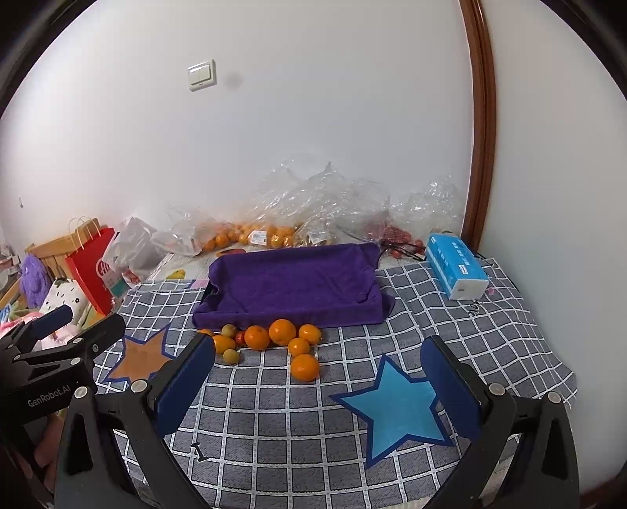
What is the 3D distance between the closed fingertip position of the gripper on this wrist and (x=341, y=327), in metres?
0.281

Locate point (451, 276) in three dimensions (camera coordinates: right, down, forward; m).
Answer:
(0.254, 0.018, 0.410)

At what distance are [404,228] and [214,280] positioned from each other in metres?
0.486

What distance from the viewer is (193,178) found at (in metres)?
0.639

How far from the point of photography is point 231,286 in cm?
49.9

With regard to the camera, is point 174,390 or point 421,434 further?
point 421,434

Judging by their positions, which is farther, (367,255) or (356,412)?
(367,255)

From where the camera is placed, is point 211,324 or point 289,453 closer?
point 289,453

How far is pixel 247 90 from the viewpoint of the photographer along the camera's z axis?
0.505 metres

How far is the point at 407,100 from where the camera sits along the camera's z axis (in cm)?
50.7

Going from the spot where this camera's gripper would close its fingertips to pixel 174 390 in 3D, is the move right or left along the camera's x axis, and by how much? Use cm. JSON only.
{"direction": "left", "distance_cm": 5.4}

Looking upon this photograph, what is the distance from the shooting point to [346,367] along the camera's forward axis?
33.2 centimetres

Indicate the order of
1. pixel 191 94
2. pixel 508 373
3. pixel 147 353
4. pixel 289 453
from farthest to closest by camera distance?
pixel 191 94 → pixel 147 353 → pixel 508 373 → pixel 289 453

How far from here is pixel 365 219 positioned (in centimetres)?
55.0

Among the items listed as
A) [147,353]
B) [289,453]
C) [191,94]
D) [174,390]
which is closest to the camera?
[174,390]

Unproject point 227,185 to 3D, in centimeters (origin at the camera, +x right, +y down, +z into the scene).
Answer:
(-27.1, -24.3, 65.4)

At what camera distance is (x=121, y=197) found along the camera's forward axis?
0.656m

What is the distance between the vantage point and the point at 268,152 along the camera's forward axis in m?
0.605

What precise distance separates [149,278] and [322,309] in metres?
0.505

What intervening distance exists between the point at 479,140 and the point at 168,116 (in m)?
0.929

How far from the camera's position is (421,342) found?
13.43 inches

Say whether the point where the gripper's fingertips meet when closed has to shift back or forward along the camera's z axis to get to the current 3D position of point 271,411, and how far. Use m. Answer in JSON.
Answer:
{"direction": "forward", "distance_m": 0.145}

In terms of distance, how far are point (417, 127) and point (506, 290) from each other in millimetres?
483

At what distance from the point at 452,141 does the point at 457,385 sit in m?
0.720

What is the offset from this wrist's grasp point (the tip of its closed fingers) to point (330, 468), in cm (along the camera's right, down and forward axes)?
(1.3, 20.0, 8.1)

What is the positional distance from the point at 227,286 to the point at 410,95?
0.676 m

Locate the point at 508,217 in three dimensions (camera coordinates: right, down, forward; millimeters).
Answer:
(519, -135, 496)
